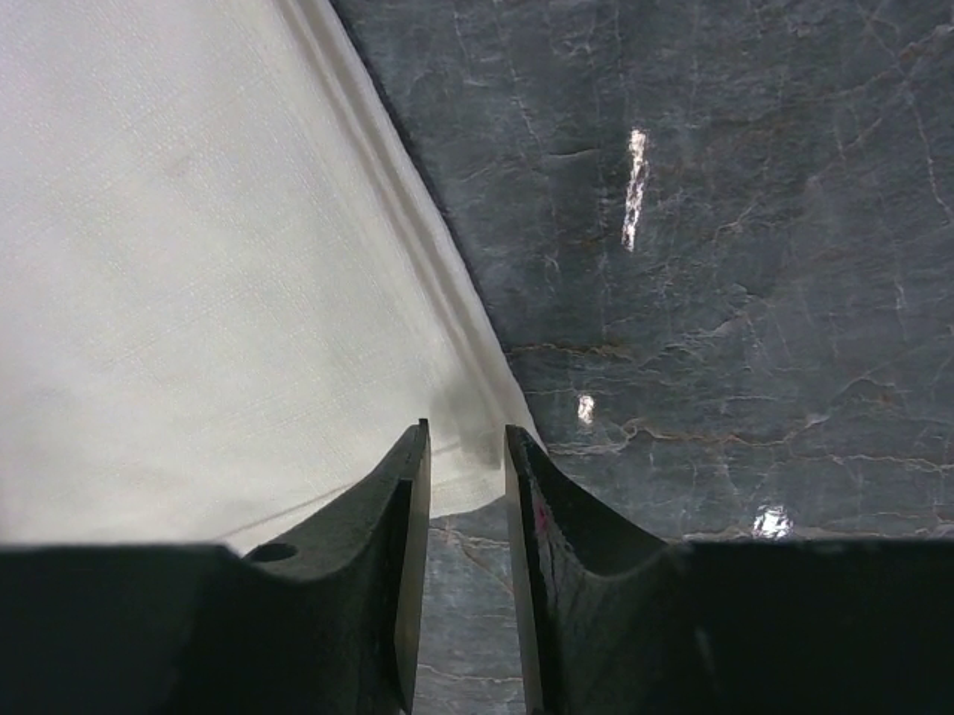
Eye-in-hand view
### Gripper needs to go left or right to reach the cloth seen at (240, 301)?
Left

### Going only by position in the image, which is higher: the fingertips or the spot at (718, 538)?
The fingertips

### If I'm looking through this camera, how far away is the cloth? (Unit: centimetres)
15.6 cm

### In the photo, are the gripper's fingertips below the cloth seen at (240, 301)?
Yes

